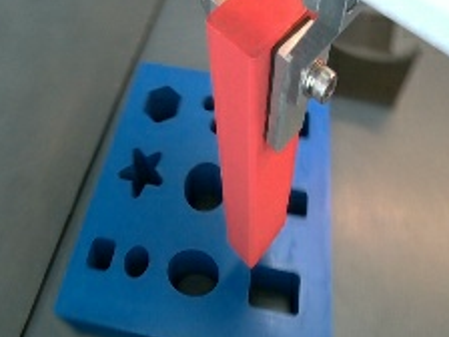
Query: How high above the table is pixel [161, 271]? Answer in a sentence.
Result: It's 5 cm up.
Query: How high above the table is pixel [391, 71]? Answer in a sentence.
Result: It's 5 cm up.
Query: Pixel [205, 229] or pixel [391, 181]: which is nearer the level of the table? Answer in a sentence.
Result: Pixel [391, 181] is lower.
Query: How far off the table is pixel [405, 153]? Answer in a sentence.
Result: It's 0 cm up.
